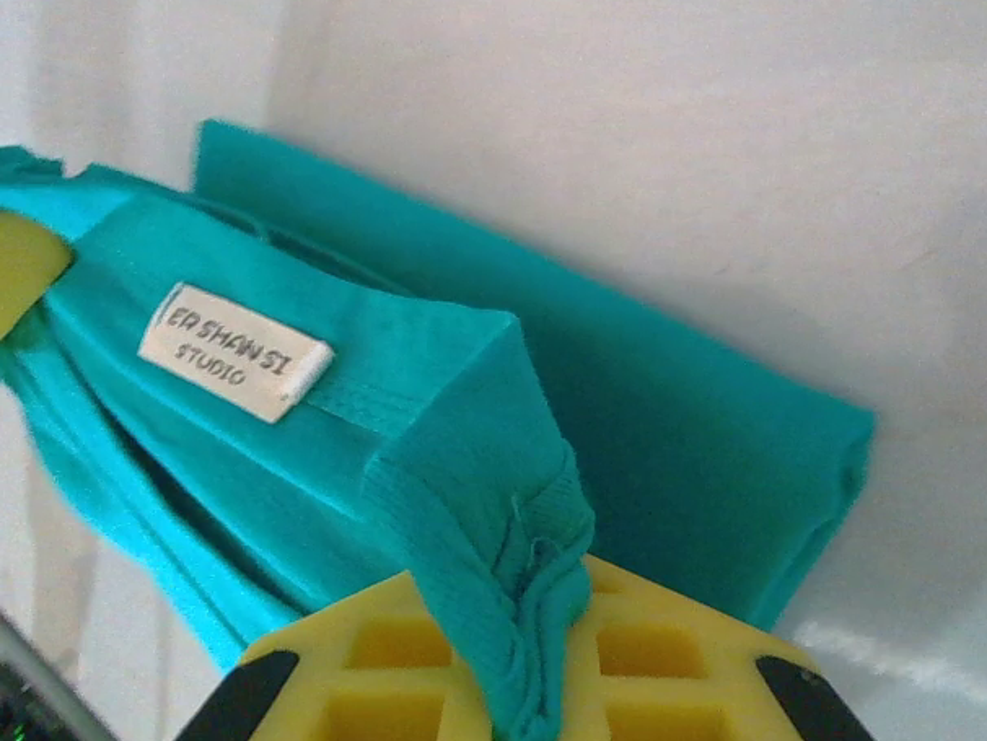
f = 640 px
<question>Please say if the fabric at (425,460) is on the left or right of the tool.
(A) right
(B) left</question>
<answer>B</answer>
